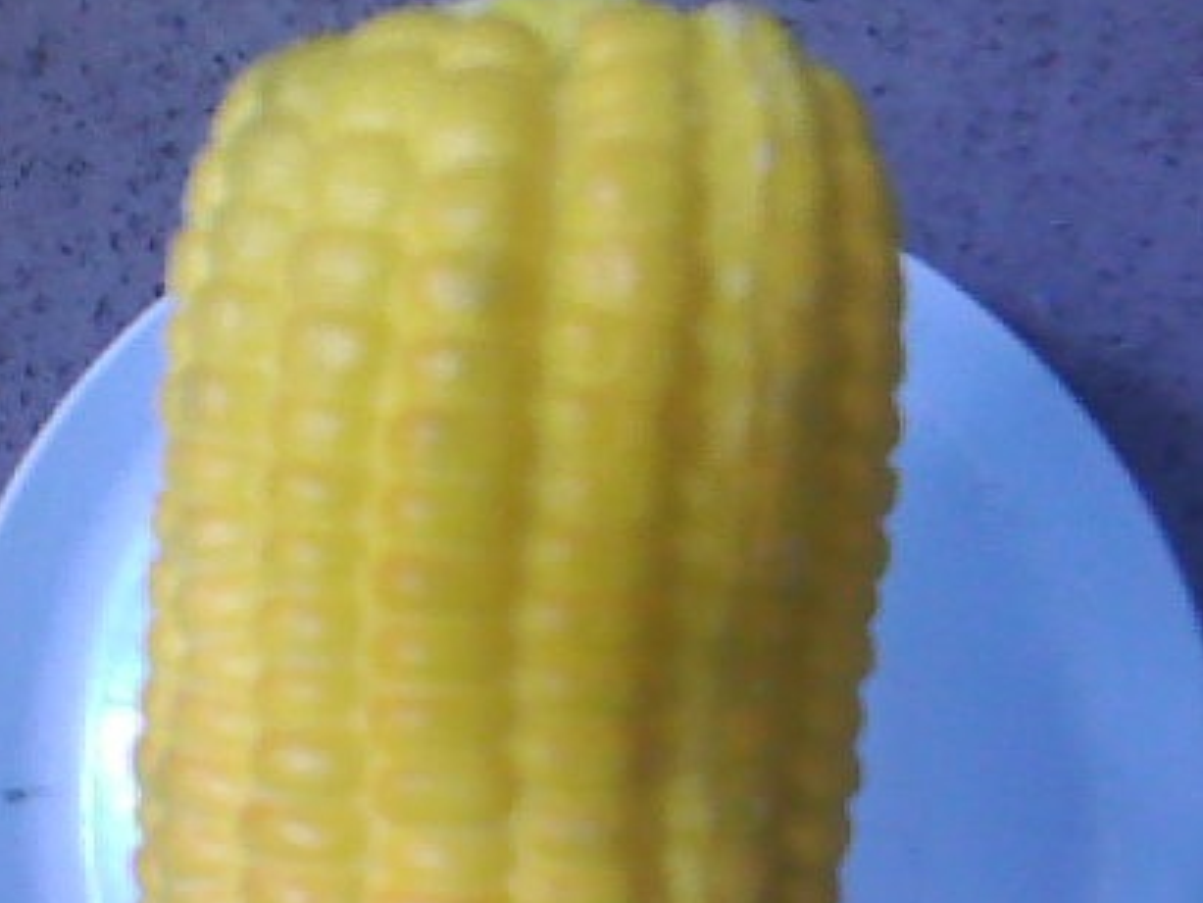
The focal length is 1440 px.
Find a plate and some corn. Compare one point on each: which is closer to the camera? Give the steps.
Plate: pixel (1039, 863), depth: about 20.7 cm
Corn: pixel (536, 269), depth: about 7.7 cm
Comparison: 7.7 < 20.7
Closer: corn
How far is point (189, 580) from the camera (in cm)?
8.3
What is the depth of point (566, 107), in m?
0.080
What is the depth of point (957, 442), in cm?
21.1
